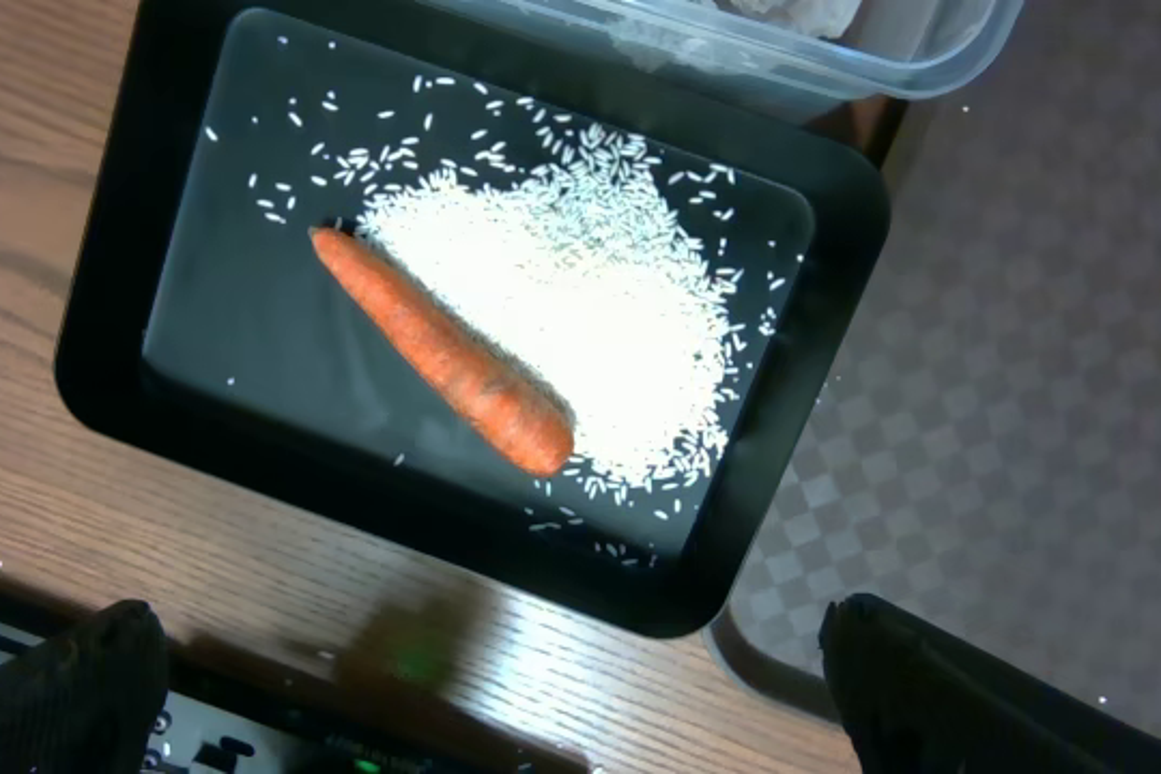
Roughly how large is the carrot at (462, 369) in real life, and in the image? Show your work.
True span: about 13.7 cm
Opposite edges: (311, 230), (564, 462)
Apparent span = sqrt((564 - 311)^2 + (462 - 230)^2) = 343 px
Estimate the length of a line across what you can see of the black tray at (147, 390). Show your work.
True span: about 27.8 cm
Opposite edges: (106, 155), (808, 414)
Apparent span = sqrt((808 - 106)^2 + (414 - 155)^2) = 748 px
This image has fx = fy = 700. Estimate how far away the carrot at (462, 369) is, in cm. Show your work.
Distance = focal length * true span / apparent span = 700 * 13.7 / 343 = 28.0 cm
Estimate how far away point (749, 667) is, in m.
0.293
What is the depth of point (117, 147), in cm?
25.6
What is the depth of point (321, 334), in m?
0.295
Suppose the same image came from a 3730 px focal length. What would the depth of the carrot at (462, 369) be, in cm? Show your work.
Distance = focal length * true span / apparent span = 3730 * 13.7 / 343 = 149.0 cm
